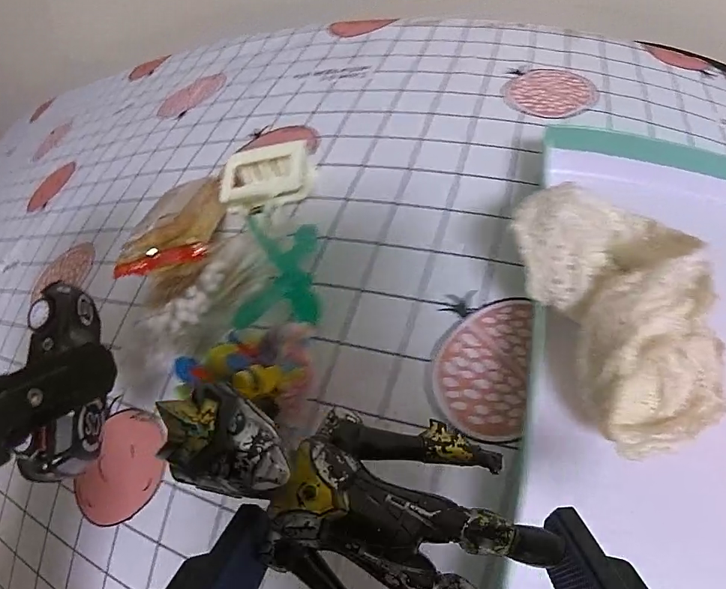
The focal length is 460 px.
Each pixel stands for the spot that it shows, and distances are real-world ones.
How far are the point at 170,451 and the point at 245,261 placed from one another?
0.14m

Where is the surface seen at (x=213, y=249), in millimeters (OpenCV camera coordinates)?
(-74, -24, 221)

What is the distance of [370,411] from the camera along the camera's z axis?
19.0cm

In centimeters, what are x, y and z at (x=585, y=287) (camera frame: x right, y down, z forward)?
(7.8, -0.5, 15.0)

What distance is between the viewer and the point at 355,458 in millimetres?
103

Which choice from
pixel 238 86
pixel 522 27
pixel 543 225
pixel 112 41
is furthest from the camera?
pixel 112 41

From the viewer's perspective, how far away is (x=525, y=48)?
32.6 centimetres

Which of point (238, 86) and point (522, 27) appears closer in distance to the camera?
point (522, 27)

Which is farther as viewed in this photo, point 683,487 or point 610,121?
point 610,121

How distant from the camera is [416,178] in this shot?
0.26 m

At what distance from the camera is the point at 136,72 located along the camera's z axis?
1.667 ft

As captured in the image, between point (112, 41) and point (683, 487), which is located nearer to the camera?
point (683, 487)

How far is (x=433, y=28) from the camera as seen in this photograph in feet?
1.21

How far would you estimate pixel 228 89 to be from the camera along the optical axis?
0.39 metres

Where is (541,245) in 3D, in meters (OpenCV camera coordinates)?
(0.063, -0.020, 0.158)

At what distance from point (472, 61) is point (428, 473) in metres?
0.31

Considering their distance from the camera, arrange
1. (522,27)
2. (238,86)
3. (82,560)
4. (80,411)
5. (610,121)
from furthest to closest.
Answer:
(238,86), (522,27), (610,121), (82,560), (80,411)

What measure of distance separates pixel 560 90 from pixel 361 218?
17.8cm

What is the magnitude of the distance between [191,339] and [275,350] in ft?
0.13

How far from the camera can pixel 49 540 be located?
193 mm

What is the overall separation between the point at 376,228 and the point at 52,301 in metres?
0.16

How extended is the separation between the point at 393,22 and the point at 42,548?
1.630 feet

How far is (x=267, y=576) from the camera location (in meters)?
0.16
